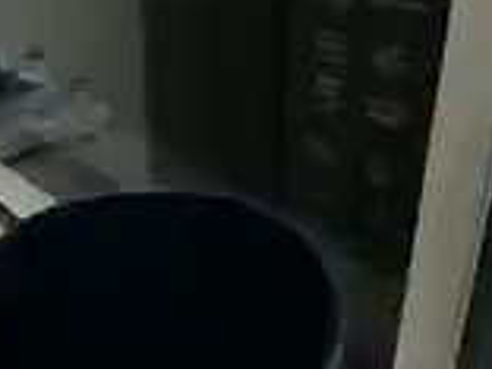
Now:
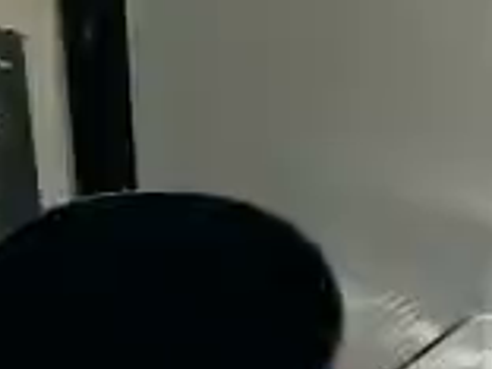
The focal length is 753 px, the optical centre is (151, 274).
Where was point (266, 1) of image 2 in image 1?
out of view
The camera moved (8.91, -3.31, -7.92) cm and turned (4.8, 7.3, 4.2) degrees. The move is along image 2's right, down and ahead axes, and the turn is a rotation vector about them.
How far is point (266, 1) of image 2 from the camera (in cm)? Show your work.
Match in image 1: out of view, so can't triangulate
Depth by eye ~ 30.5 cm
